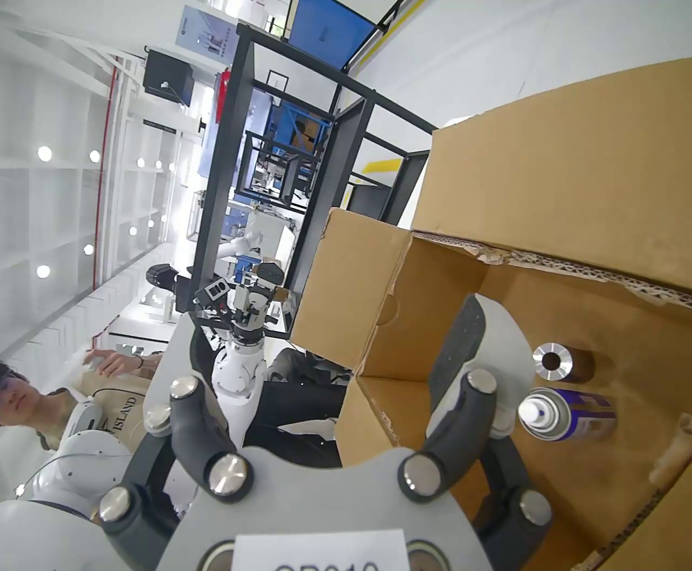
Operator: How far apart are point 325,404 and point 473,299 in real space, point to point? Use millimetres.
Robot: 1016 millimetres
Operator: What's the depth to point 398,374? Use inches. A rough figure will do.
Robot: 16 inches
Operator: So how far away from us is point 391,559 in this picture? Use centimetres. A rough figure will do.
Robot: 5 centimetres
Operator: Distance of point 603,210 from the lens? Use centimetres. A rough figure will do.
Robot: 15 centimetres
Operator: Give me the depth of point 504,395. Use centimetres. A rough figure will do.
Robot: 8 centimetres
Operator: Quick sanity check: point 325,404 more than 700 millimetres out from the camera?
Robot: Yes
